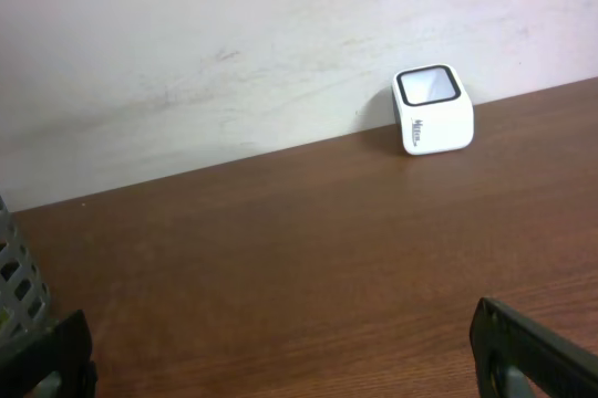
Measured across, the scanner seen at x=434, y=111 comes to 0.092 m.
